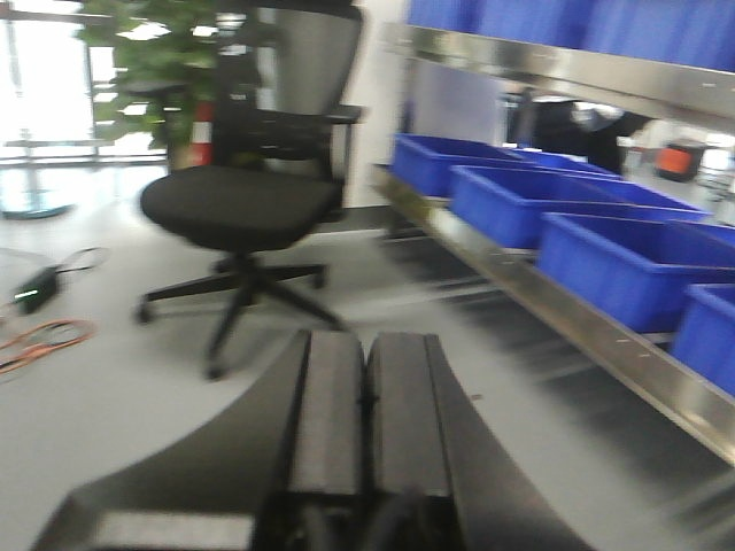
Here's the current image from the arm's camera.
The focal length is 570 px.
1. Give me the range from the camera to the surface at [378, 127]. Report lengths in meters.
2.469 meters
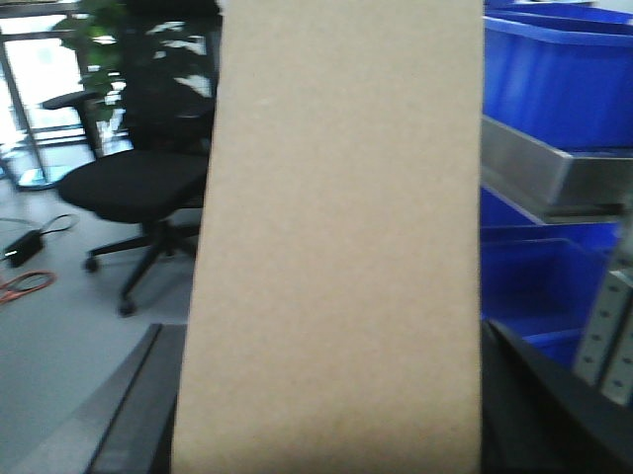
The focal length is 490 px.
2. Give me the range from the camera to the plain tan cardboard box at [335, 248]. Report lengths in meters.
0.078 meters
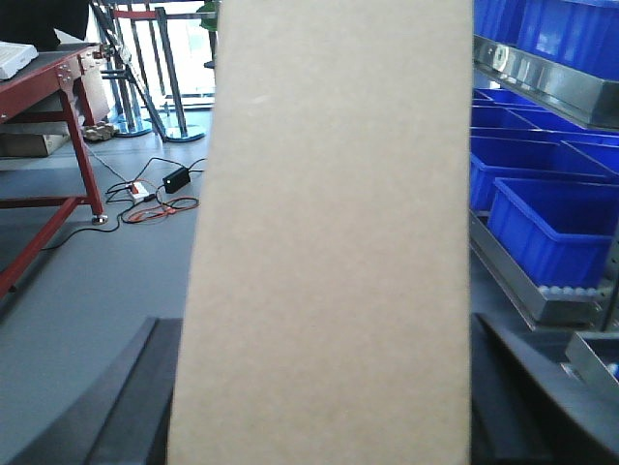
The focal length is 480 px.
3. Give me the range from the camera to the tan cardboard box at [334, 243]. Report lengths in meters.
0.079 meters
